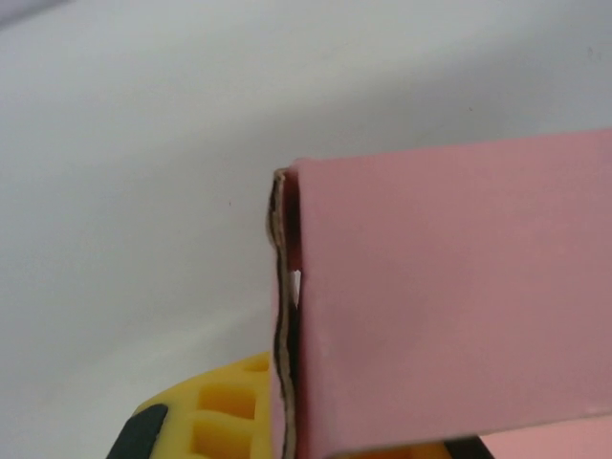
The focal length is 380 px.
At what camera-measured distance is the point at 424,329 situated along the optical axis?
0.060 metres

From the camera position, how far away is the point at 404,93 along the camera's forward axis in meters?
0.287

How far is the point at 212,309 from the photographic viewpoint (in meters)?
0.246

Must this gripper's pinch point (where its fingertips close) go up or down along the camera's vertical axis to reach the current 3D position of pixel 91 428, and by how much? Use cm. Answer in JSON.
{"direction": "down", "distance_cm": 8.8}

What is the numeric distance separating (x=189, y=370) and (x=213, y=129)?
0.174m

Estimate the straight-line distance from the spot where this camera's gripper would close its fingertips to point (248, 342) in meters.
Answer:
0.154

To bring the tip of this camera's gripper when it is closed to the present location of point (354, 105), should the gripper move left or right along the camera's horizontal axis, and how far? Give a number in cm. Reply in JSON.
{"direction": "right", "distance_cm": 3.7}

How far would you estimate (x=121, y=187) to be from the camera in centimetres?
27.9

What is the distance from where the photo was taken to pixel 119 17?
332 millimetres

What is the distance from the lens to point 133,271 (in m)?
0.258

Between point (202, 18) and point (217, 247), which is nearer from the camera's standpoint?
point (217, 247)

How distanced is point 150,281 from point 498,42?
32.1cm

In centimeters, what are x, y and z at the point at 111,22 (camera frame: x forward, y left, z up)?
(33.1, 17.1, 18.4)

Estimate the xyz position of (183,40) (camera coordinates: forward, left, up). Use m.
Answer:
(0.318, 0.103, 0.162)

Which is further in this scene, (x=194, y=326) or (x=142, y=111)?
(x=142, y=111)

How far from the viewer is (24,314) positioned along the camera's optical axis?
254mm

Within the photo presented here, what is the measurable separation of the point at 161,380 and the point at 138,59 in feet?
0.843

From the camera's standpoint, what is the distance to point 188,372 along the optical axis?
0.770 feet

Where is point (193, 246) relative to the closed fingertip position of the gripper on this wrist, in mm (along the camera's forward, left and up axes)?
(168, 78, 23)

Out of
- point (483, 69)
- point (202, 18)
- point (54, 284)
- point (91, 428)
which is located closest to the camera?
point (91, 428)

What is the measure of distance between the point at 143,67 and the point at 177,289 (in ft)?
0.632

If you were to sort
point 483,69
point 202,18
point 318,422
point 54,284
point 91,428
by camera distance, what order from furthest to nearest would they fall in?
point 202,18
point 483,69
point 54,284
point 91,428
point 318,422

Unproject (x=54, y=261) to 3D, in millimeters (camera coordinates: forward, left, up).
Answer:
(264, 177, -23)

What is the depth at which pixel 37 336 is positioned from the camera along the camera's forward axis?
0.249 m

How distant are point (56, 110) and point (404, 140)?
280 mm

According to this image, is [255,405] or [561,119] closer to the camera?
[255,405]

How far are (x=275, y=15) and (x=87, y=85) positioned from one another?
170 mm
